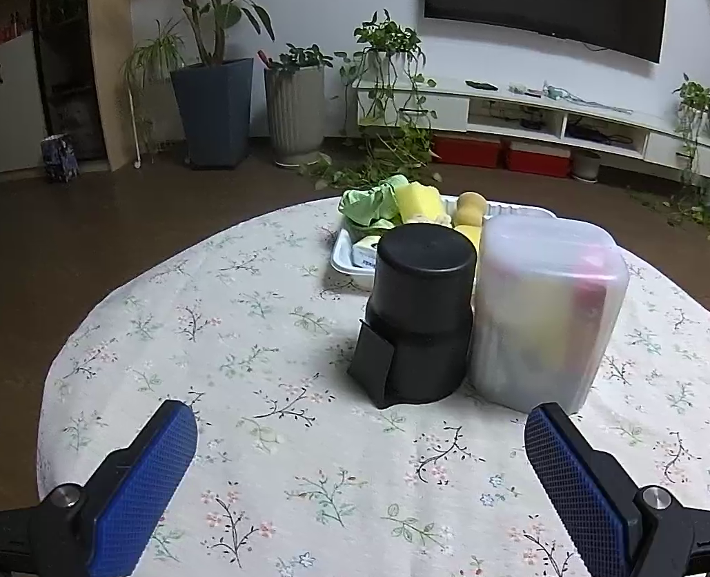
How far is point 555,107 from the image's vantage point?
1.701m

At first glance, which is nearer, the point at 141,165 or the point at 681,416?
the point at 681,416

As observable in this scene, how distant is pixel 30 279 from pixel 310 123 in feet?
4.570

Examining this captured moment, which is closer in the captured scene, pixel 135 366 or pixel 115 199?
pixel 135 366

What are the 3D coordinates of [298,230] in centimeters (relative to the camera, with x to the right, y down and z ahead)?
(-7.1, -7.3, 53.1)

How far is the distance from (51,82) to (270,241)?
2.478 m

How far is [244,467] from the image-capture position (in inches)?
10.38

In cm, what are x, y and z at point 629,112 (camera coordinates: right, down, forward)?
(146.2, -93.7, 178.8)

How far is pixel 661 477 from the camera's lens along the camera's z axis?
23.7 cm

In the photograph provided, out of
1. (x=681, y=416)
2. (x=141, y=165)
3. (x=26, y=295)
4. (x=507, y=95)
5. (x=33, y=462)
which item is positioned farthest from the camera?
(x=141, y=165)

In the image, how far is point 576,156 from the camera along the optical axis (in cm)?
194.5

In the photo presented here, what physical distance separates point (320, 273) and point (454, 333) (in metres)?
0.201

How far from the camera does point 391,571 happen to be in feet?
0.678

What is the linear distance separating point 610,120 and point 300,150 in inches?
59.81

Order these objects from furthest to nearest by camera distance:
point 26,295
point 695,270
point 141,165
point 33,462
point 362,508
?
point 141,165 > point 695,270 > point 26,295 > point 33,462 > point 362,508

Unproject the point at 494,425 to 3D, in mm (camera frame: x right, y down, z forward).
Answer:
(103, 102, 294)

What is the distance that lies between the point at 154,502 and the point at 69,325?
4.279 ft

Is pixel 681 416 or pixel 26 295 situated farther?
pixel 26 295

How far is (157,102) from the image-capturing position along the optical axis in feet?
6.838

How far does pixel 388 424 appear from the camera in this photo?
0.975ft

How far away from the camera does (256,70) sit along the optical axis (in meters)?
1.945

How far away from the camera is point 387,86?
171.6cm

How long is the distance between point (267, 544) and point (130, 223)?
169.6cm
